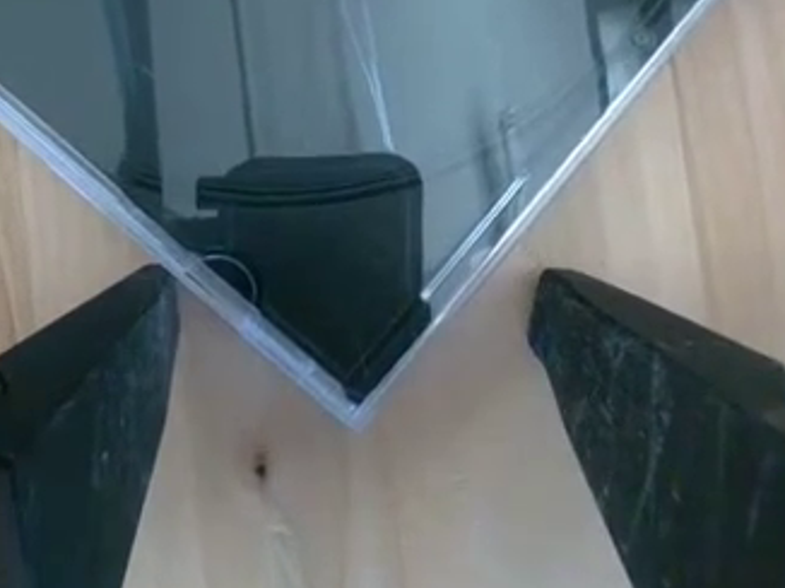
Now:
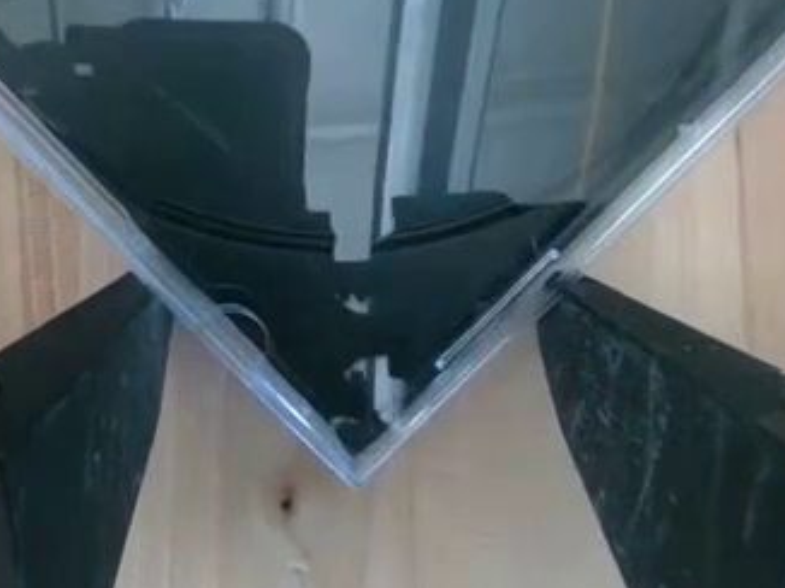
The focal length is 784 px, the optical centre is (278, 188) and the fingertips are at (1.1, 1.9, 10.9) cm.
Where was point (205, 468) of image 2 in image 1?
[176, 440]
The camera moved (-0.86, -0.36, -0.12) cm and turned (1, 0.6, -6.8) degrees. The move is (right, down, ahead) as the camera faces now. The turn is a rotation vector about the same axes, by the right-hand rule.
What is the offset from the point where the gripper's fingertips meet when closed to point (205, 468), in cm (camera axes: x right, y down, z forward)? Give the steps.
Same point in image 1: (176, 440)
Lens distortion: small
Corrected for the turn = (176, 440) rotated by (-1, -0.6, 6.8) degrees = (137, 441)
Parallax in x = 137 - 205 = -68 px
Pixels from centre = 137 - 278 = -141 px
Depth = (focal length × move right - pixels from centre × move ahead) / parallax = (784 × (-0.86) - (-141) × (-0.12)) / (-68) = (-674.24 - 16.92) / (-68) = -691.16 / (-68) = 10.2 cm
Right of the camera = (x - centre x) × depth / focal length = (205 - 278) × 10.2 / 784 = -0.9 cm
Down from the camera = (y - centre y) × depth / focal length = (468 - 188) × 10.2 / 784 = 3.6 cm
From the fingertips = (right, down, depth) - fingertips = (-0.9, 3.6, 10.2) - (1.1, 1.9, 10.9) = (-2.0, 1.7, -0.7) cm
Would closing now pinch that exact spot? maybe
